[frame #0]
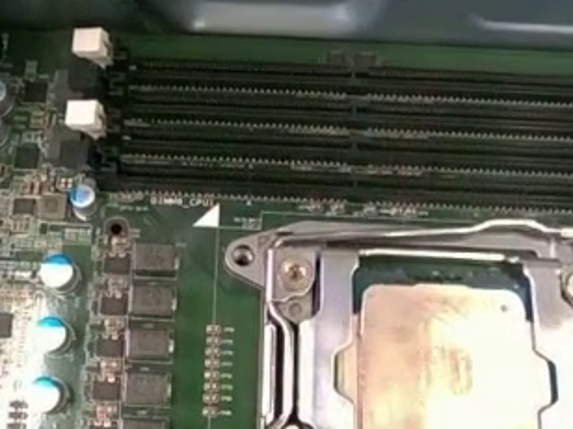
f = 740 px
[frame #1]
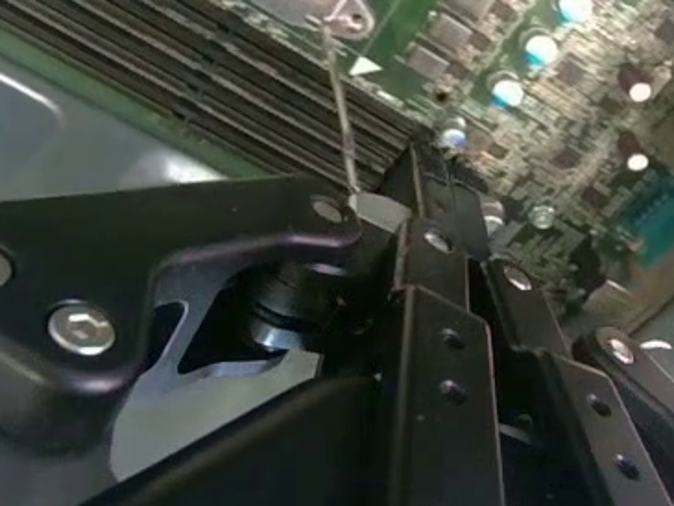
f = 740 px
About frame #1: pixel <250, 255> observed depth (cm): 9.8
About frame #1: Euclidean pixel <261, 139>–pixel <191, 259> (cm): 13.5
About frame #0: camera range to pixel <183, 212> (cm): 18.6
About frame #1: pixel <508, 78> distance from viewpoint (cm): 19.7
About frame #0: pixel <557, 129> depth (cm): 20.0
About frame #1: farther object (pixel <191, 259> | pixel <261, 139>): pixel <261, 139>
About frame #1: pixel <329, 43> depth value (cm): 20.1
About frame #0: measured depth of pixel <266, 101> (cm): 19.5
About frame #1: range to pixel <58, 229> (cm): 8.1
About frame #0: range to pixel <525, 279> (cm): 18.4
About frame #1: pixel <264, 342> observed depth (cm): 10.8
